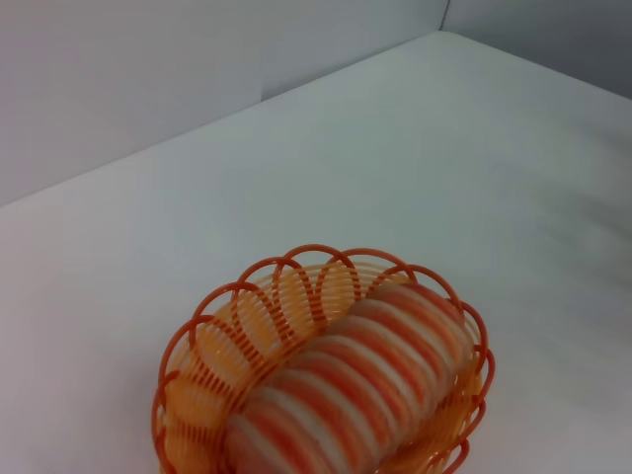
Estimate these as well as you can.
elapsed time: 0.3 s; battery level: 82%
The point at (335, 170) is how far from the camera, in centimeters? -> Looks like 49cm.
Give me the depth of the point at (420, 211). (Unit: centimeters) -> I'd estimate 46cm.
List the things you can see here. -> There is an orange basket with a looped rim, a striped bread-like item, and a white surface with pale upright panels behind it.
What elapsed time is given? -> The elapsed time given is 0.3 s.
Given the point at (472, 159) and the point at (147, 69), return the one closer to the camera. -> That's the point at (147, 69).
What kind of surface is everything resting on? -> It is a plain, smooth white surface.
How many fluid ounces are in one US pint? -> 16 fluid ounces
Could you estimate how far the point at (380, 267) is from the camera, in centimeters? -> 38cm.
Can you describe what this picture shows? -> An orange woven-style basket holds a long, rounded, bread-like item with reddish and pale stripes, set on a plain white surface.
